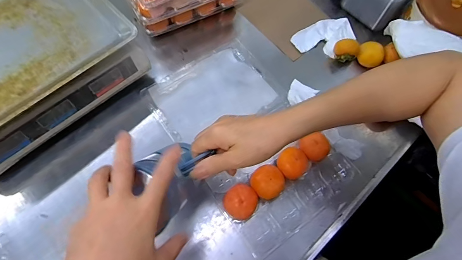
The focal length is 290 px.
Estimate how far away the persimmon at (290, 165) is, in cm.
49.0
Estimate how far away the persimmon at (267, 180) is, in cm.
47.4
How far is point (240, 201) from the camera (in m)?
0.438
